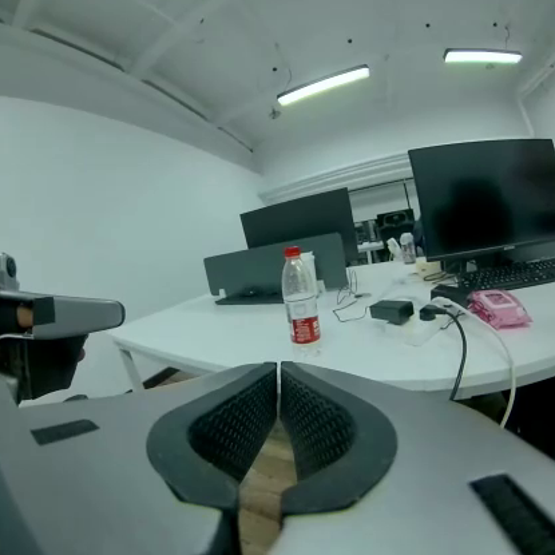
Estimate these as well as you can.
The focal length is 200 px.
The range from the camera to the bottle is 377 mm.
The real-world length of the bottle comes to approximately 196 mm.
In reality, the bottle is 68 mm wide.
